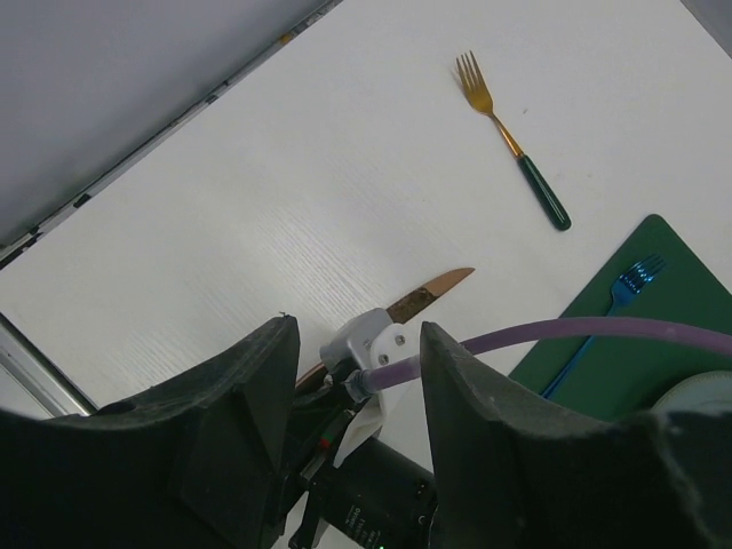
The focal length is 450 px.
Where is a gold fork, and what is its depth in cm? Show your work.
Position in the image: (474, 85)
Endpoints: (458, 57), (561, 230)
Size in the image = √((561 − 458)² + (230 − 57)²) = 201 px
Physical size ≈ 19.4 cm
Depth = focal length × physical size / size in the image = 450 × 19.4 / 201 = 43.4 cm
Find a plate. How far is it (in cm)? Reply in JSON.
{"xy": [702, 391], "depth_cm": 41.5}
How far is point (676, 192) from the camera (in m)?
0.461
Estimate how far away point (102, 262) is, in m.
0.351
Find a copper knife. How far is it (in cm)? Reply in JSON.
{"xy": [418, 300], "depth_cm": 39.4}
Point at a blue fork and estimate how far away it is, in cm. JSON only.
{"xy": [626, 288], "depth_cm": 42.9}
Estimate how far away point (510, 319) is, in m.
0.409
